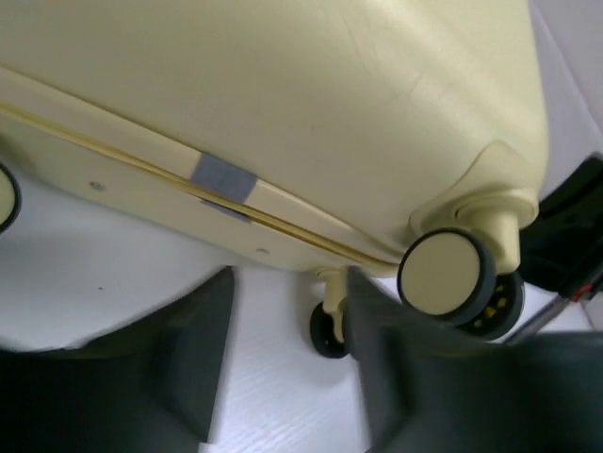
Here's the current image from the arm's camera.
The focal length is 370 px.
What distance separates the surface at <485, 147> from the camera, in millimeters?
I'd say 180 mm.
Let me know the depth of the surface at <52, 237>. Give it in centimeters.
The surface at <52, 237> sits about 25.2 cm away.
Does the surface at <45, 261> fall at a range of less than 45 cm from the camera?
yes
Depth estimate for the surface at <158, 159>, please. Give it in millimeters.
190 mm or so.
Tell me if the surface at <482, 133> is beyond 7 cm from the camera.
yes
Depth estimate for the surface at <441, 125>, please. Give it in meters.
I'd estimate 0.168 m.
